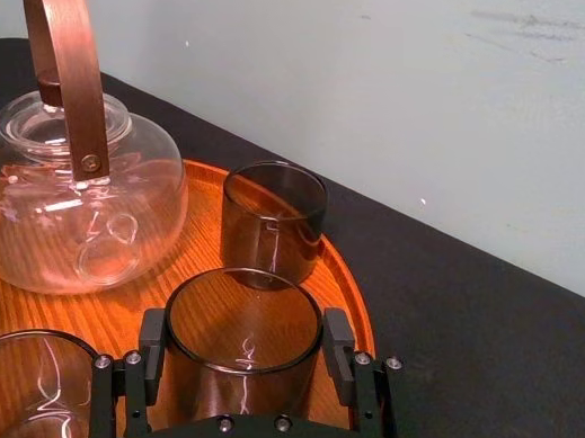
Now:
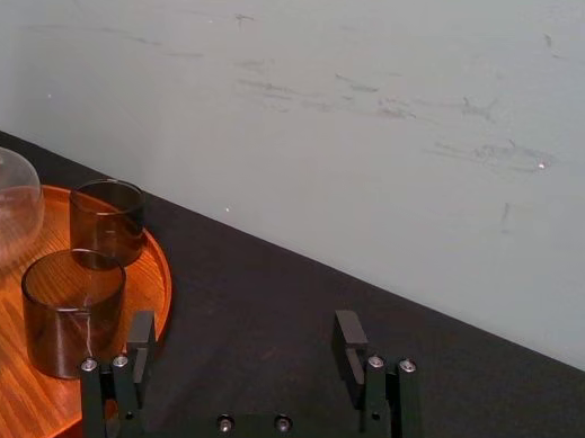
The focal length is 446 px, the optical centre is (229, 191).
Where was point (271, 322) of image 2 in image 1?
[533, 410]
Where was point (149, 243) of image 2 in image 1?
[326, 252]
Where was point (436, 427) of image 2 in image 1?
out of view
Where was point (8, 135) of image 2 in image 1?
[140, 92]
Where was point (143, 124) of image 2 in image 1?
[309, 79]
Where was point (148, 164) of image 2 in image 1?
[311, 133]
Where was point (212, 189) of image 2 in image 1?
[404, 172]
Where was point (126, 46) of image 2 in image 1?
out of view
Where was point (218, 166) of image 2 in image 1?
[417, 140]
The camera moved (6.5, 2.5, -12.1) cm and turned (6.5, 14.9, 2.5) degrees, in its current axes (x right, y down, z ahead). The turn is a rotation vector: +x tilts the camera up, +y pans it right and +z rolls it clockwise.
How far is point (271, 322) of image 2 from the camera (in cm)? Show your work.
Same point in image 1: (533, 410)
Lens distortion: small
Corrected for the turn = (533, 410) rotated by (-6.5, -14.9, -2.5) degrees = (407, 432)
Disparity in x = 407 − 271 = 136 px
Pixels from centre = 407 − 229 = 178 px
Depth = (focal length × move right − pixels from centre × move ahead) ÷ disparity = (446 × 6.5 − 178 × (-12.1)) ÷ 136 = (2899 − (-2153.8)) ÷ 136 = 5052.8 ÷ 136 = 37.2 cm
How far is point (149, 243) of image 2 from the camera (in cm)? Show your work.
Same point in image 1: (326, 252)
Lens distortion: small
Corrected for the turn = (326, 252) rotated by (-6.5, -14.9, -2.5) degrees = (213, 301)
Disparity in x = 213 − 149 = 64 px
Pixels from centre = 213 − 229 = -16 px
Depth = (focal length × move right − pixels from centre × move ahead) ÷ disparity = (446 × 6.5 − (-16) × (-12.1)) ÷ 64 = (2899 − 193.6) ÷ 64 = 2705.4 ÷ 64 = 42.3 cm
